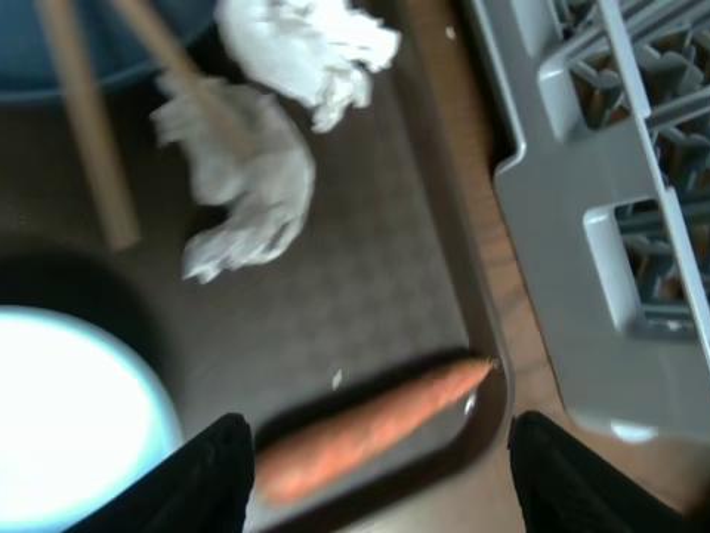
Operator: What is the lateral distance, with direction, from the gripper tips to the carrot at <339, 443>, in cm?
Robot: left 1.7 centimetres
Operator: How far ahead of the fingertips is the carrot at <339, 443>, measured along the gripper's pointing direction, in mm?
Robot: approx. 89 millimetres
